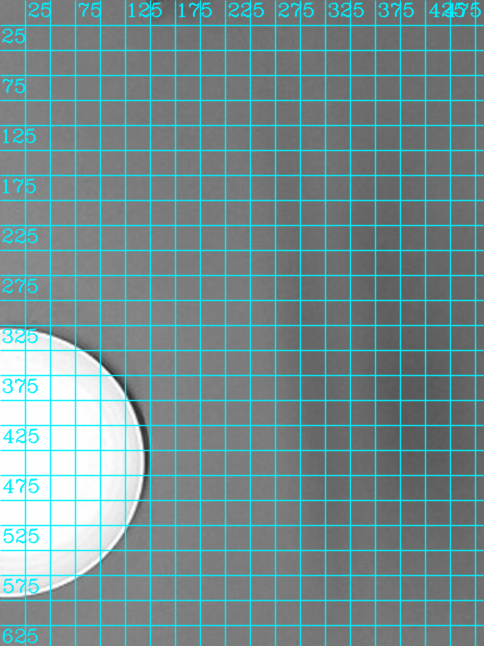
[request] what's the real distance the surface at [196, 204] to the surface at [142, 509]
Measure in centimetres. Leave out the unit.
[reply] 24.1
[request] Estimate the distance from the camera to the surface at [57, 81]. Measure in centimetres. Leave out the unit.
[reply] 56.8
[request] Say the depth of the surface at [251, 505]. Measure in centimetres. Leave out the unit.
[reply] 56.8
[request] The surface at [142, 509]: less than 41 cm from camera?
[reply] no
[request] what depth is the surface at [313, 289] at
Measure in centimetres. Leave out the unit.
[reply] 58.7
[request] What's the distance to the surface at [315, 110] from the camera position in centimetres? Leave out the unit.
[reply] 59.7
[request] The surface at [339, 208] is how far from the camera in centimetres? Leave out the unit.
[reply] 59.5
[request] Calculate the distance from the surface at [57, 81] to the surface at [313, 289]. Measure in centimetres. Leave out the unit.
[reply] 25.1
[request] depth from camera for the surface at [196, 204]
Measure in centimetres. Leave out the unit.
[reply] 57.8
